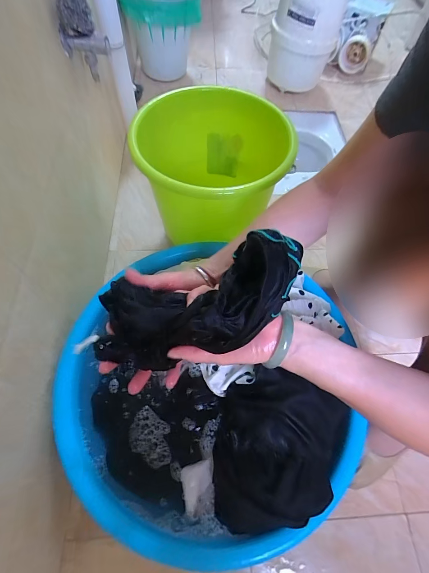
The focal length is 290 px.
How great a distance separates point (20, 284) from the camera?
1.312ft

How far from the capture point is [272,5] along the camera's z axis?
4.463ft

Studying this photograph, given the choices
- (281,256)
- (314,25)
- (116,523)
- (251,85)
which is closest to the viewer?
(281,256)

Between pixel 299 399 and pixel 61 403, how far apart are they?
0.370 metres

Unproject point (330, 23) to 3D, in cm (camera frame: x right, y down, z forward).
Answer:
(38.1, -86.1, 94.4)

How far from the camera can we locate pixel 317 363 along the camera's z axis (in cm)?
29.8

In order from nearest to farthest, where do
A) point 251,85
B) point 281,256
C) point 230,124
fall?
point 281,256
point 230,124
point 251,85

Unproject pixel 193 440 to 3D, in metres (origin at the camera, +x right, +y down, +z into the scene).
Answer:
(-0.031, 0.237, 0.444)

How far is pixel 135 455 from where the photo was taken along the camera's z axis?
1.417ft

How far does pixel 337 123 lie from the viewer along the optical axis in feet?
3.498

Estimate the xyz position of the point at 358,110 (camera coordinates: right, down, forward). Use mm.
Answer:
(544, -661, 1080)

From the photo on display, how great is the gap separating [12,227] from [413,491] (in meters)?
0.817

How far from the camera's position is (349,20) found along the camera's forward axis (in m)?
1.115

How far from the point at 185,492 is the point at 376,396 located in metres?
0.306

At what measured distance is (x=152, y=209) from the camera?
86.5 centimetres

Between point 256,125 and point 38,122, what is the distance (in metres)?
0.454

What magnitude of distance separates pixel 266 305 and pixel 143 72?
1.318 metres

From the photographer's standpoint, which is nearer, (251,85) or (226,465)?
(226,465)

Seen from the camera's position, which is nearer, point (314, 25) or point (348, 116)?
point (314, 25)

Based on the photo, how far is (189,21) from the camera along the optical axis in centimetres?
101.0

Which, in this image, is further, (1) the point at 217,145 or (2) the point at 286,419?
(1) the point at 217,145

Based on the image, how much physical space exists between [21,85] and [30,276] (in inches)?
11.67

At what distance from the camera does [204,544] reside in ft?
1.246
